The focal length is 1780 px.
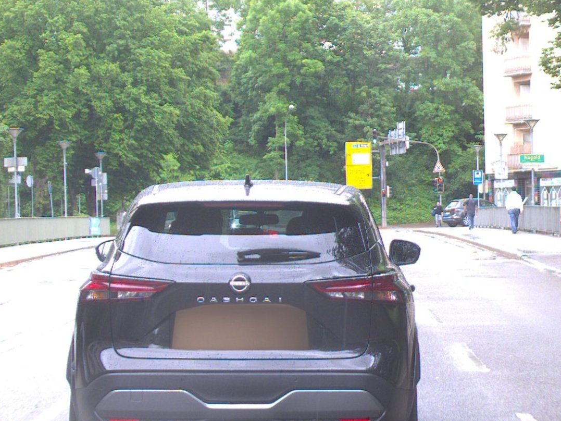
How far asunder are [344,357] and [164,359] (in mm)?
857

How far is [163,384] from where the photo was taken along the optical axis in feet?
28.0

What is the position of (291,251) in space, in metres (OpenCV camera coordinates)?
(0.05, 0.19, 8.52)

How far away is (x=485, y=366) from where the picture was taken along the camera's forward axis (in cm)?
1580

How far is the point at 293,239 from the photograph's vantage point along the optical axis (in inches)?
334

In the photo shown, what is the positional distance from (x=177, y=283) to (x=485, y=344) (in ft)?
33.1

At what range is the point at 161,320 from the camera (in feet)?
27.8

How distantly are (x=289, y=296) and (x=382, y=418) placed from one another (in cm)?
74

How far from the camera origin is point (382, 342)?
8563 millimetres

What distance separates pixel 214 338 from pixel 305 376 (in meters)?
0.47

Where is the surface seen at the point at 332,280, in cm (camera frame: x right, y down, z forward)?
(24, 33, 840)

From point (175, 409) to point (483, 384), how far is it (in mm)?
6299

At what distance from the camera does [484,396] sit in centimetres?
1354

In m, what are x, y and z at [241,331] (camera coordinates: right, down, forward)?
(-0.18, 0.57, 8.49)

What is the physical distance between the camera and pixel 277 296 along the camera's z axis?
846 cm

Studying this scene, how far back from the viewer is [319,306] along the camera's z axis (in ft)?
27.7

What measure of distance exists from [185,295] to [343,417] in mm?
951

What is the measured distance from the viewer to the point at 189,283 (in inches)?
335
